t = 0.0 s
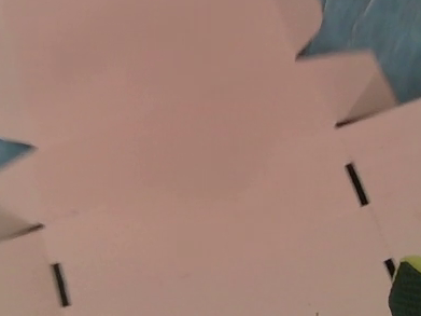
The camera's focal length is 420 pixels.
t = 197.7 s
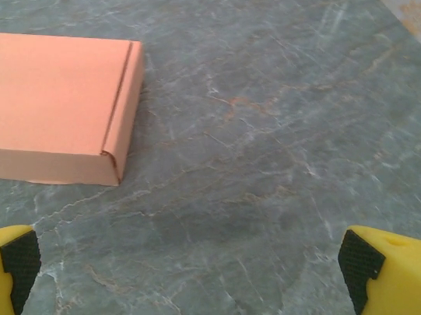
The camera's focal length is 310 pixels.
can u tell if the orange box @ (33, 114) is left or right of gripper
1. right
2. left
2. left
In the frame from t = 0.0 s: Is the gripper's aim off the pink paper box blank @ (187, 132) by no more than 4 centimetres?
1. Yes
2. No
1. Yes
